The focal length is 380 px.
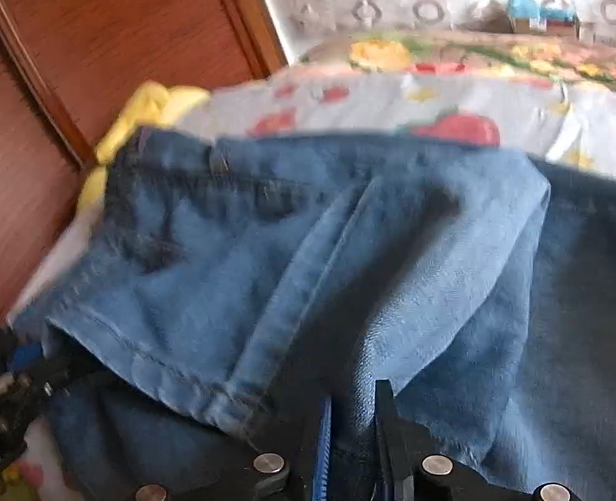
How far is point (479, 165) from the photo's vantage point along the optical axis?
0.568ft

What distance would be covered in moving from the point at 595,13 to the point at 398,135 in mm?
1878

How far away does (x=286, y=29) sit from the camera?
204.2cm

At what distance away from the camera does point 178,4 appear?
2.976 ft

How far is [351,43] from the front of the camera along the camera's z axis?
4.009 ft

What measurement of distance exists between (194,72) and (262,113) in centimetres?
78.9

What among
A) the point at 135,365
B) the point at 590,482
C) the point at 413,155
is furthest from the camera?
the point at 413,155

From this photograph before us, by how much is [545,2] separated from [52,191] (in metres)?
2.04

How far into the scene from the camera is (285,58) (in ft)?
7.12

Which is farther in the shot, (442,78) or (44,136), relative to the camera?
(44,136)

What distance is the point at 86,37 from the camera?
705mm

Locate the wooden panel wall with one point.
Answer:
(48, 34)

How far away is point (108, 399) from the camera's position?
0.531 ft

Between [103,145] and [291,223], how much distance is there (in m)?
0.62

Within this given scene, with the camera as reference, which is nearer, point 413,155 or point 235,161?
point 413,155

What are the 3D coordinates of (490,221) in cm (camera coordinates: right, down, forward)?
(7.2, -1.3, 14.0)

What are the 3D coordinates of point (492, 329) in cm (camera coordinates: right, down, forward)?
(6.7, 2.8, 12.7)

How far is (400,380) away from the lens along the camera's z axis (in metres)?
0.11
